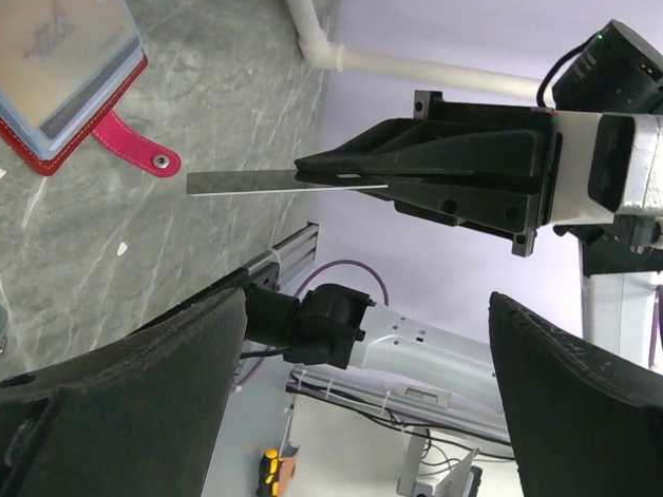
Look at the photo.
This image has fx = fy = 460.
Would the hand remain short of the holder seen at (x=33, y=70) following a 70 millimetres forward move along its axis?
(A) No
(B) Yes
(B)
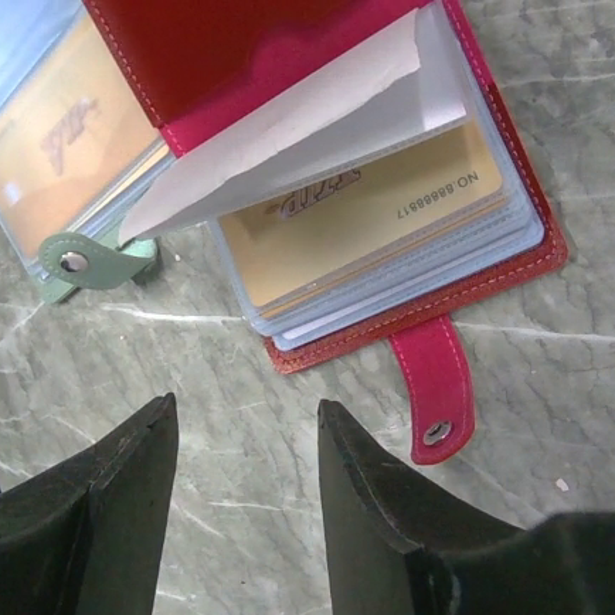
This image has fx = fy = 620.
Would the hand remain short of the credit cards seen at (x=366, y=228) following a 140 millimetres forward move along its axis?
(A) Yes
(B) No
(B)
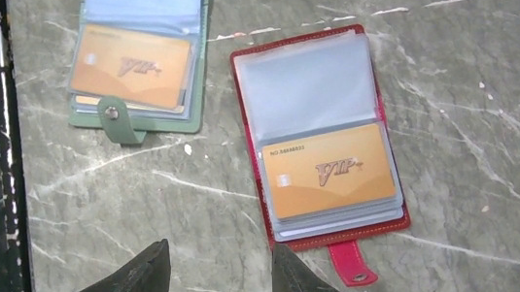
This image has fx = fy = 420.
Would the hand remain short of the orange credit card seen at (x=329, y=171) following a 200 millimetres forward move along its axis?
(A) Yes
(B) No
(B)
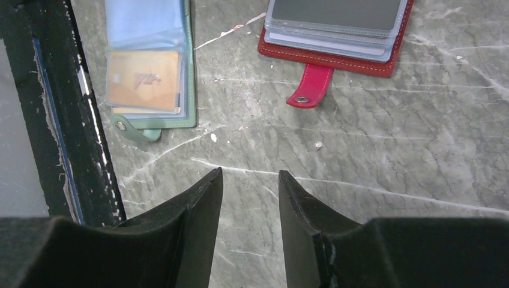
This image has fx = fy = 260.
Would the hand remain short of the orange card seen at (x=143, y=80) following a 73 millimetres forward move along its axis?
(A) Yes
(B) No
(A)
